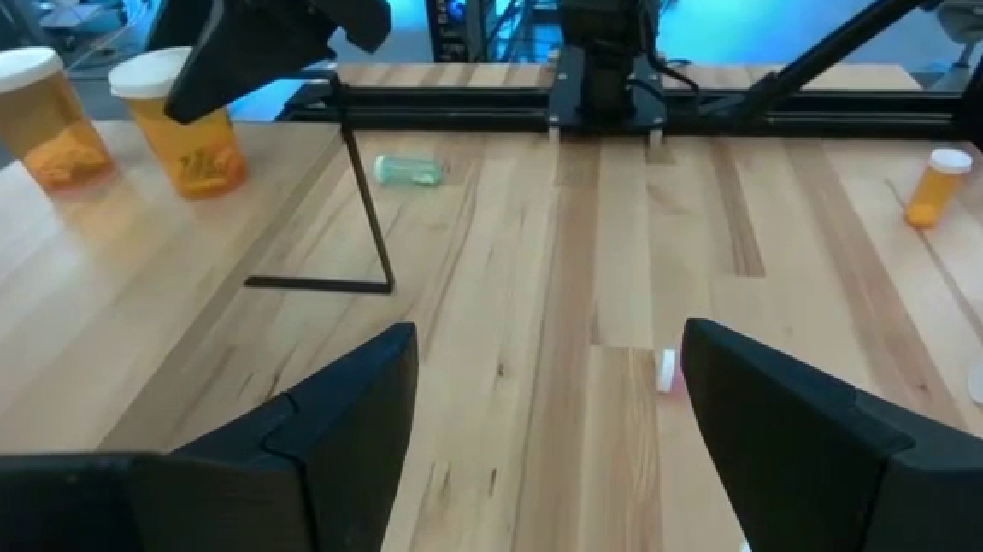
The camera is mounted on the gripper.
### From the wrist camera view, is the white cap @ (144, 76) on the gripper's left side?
Yes.

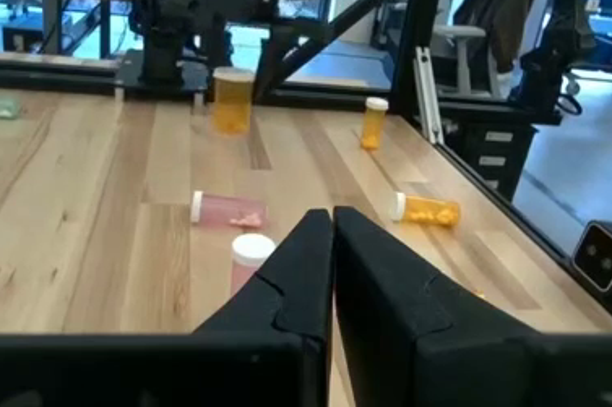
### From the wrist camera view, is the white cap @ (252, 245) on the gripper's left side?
Yes.

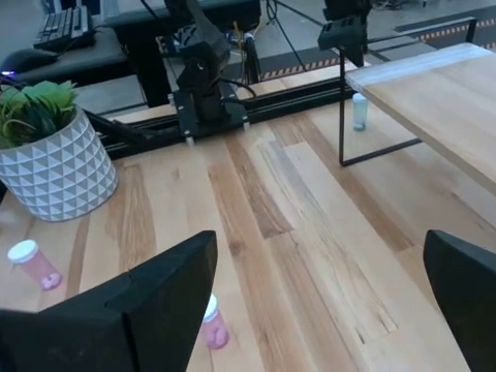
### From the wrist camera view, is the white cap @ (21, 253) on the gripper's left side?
Yes.

